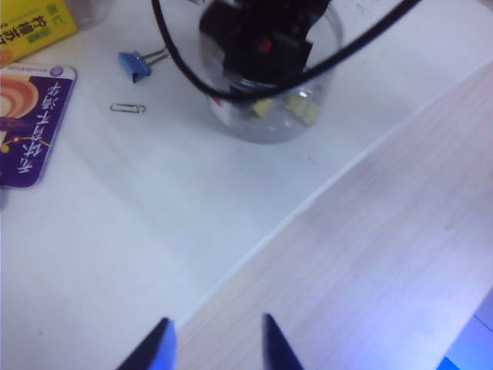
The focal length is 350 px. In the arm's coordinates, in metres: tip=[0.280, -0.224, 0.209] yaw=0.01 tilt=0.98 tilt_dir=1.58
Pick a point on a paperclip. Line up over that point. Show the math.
Paperclip: pixel (127, 108)
Spot straight below the gripper: (238, 352)
Gap right in the image ~ -0.095 m
Gap up in the image ~ 0.175 m
Image right, in the arm's axes = (cos(yaw), sin(yaw)) = (cos(0.01), sin(0.01)) = (1.000, 0.010)
Image up, in the arm's axes = (-sin(yaw), cos(yaw)) = (-0.010, 1.000)
Move = gap right * image right + gap up * image up = -0.095 * (1.000, 0.010) + 0.175 * (-0.010, 1.000) = (-0.097, 0.174) m
New position = tip + move = (0.280, -0.224) + (-0.097, 0.174) = (0.183, -0.050) m
Distance to move = sqrt((-0.097)**2 + 0.174**2) = 0.199 m
Lined up to begin with (within 0.02 m)? 0.199 >= 0.02, so no
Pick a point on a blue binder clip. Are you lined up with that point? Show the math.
Blue binder clip: pixel (135, 65)
Spot straight below the gripper: (238, 352)
Gap right in the image ~ -0.092 m
Gap up in the image ~ 0.212 m
Image right, in the arm's axes = (cos(yaw), sin(yaw)) = (cos(0.01), sin(0.01)) = (1.000, 0.010)
Image up, in the arm's axes = (-sin(yaw), cos(yaw)) = (-0.010, 1.000)
Move = gap right * image right + gap up * image up = -0.092 * (1.000, 0.010) + 0.212 * (-0.010, 1.000) = (-0.094, 0.211) m
New position = tip + move = (0.280, -0.224) + (-0.094, 0.211) = (0.186, -0.013) m
Distance to move = sqrt((-0.094)**2 + 0.211**2) = 0.231 m
Lined up (within 0.02 m)? 0.231 >= 0.02, so no
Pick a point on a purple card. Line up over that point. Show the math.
Purple card: pixel (35, 92)
Spot straight below the gripper: (238, 352)
Gap right in the image ~ -0.168 m
Gap up in the image ~ 0.183 m
Image right, in the arm's axes = (cos(yaw), sin(yaw)) = (cos(0.01), sin(0.01)) = (1.000, 0.010)
Image up, in the arm's axes = (-sin(yaw), cos(yaw)) = (-0.010, 1.000)
Move = gap right * image right + gap up * image up = -0.168 * (1.000, 0.010) + 0.183 * (-0.010, 1.000) = (-0.170, 0.181) m
New position = tip + move = (0.280, -0.224) + (-0.170, 0.181) = (0.110, -0.043) m
Distance to move = sqrt((-0.170)**2 + 0.181**2) = 0.248 m
Lined up to begin with (within 0.02 m)? 0.248 >= 0.02, so no
